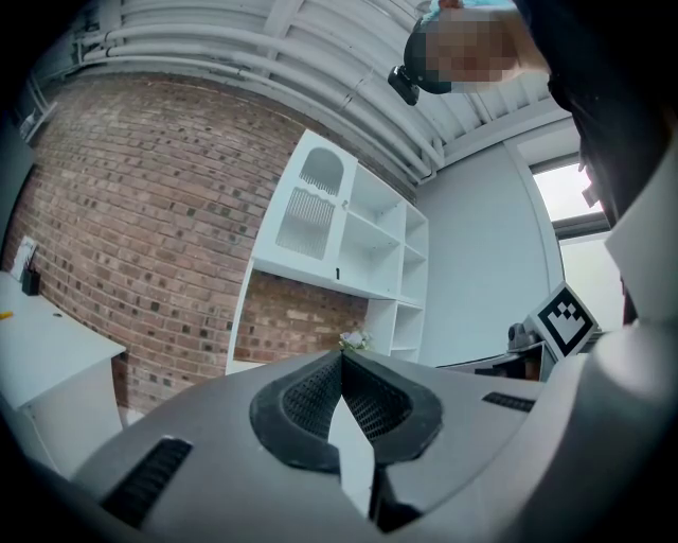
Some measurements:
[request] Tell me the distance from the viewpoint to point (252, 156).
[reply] 767 millimetres.
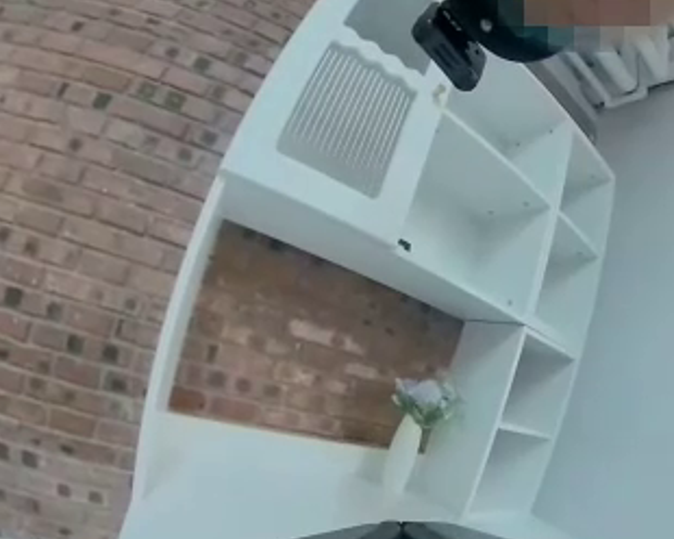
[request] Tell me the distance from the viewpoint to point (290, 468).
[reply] 678 millimetres.
